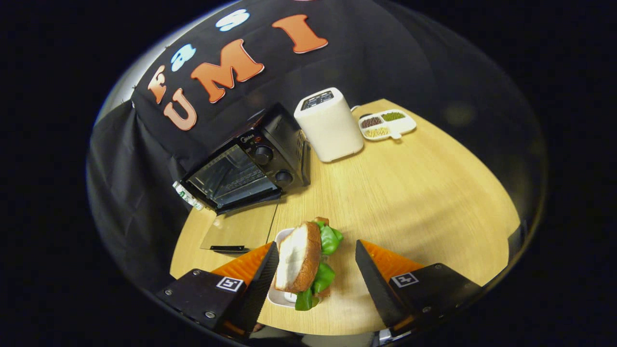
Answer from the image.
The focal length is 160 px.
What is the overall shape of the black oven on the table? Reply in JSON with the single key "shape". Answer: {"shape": "box"}
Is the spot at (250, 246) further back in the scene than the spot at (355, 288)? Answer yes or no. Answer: Yes
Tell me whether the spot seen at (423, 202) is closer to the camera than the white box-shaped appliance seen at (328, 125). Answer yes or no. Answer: Yes
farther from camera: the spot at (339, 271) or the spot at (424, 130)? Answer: The spot at (424, 130)
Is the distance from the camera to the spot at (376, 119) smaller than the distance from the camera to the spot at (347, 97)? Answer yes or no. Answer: Yes
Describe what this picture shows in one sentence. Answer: A fisheye view shows a gripper with orange-and-black fingers by a sandwich with green leaves on a wooden table, with a black toaster oven, a white appliance and a divided dish behind it, and colourful letters on a dark backdrop.
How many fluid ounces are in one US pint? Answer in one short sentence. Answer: There are 16 US fluid ounces in one US pint.
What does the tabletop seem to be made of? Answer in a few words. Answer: Light-coloured wood
